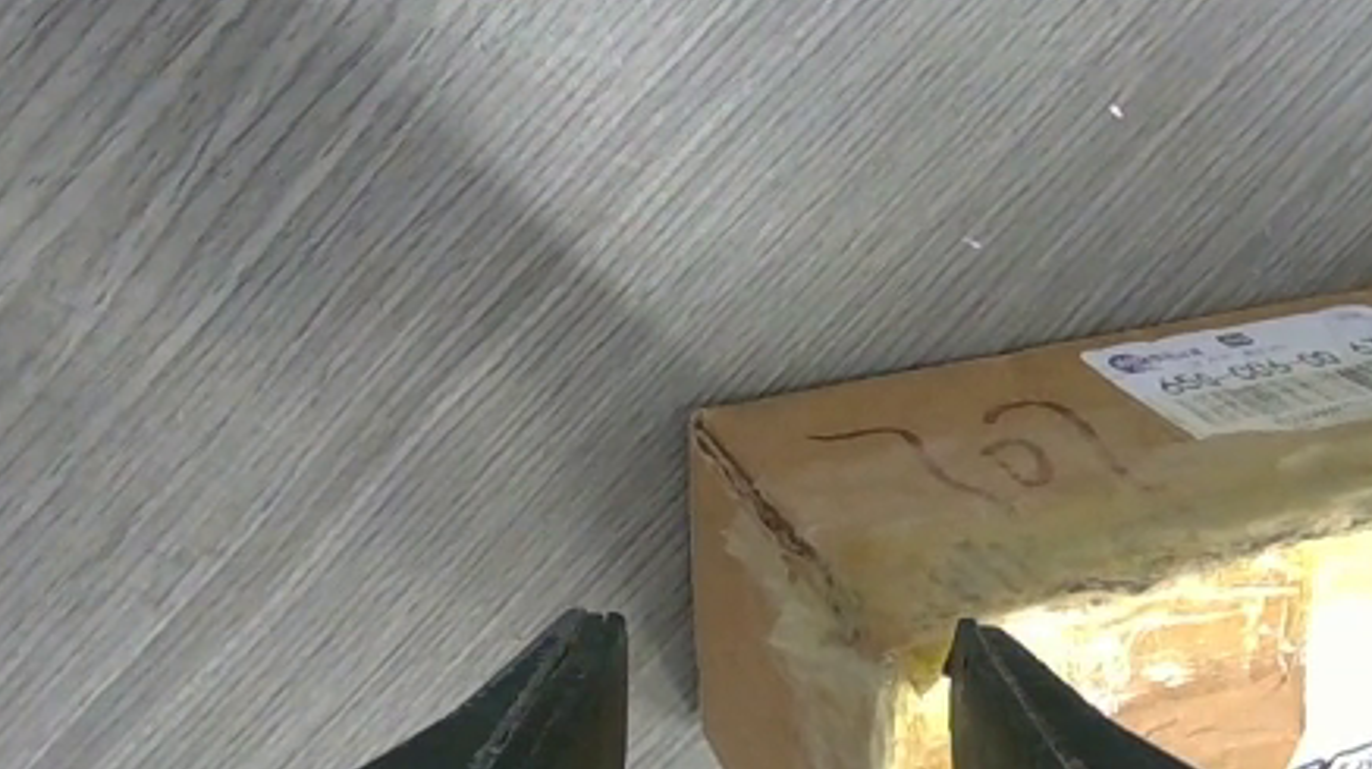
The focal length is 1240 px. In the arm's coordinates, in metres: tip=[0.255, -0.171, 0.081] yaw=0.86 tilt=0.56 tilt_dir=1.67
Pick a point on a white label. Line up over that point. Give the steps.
White label: at (1329, 368)
Spot straight below the gripper: (622, 416)
Offset right in the picture ≈ 0.125 m
Offset up in the picture ≈ 0.000 m
Picture right, in the arm's axes = (cos(yaw), sin(yaw)) = (cos(0.86), sin(0.86)) = (0.652, 0.758)
Picture up, in the arm's axes = (-sin(yaw), cos(yaw)) = (-0.758, 0.652)
Move = offset right × picture right + offset up × picture up = 0.125 × (0.652, 0.758) + 0.000 × (-0.758, 0.652) = (0.082, 0.095) m
Goal = tip + move = (0.255, -0.171) + (0.082, 0.095) = (0.337, -0.076) m
Distance to move = √(0.082² + 0.095²) = 0.125 m
Lined up before moving (within 0.02 m)? 0.125 ≥ 0.02, so no
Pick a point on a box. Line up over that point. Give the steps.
Box: at (1370, 544)
Spot straight below the gripper: (622, 416)
Offset right in the picture ≈ 0.093 m
Offset up in the picture ≈ -0.007 m
Picture right, in the arm's axes = (cos(yaw), sin(yaw)) = (cos(0.86), sin(0.86)) = (0.652, 0.758)
Picture up, in the arm's axes = (-sin(yaw), cos(yaw)) = (-0.758, 0.652)
Move = offset right × picture right + offset up × picture up = 0.093 × (0.652, 0.758) + (-0.007) × (-0.758, 0.652) = (0.066, 0.066) m
Goal = tip + move = (0.255, -0.171) + (0.066, 0.066) = (0.321, -0.105) m
Distance to move = √(0.066² + 0.066²) = 0.093 m
Lined up before moving (within 0.02 m)? 0.093 ≥ 0.02, so no
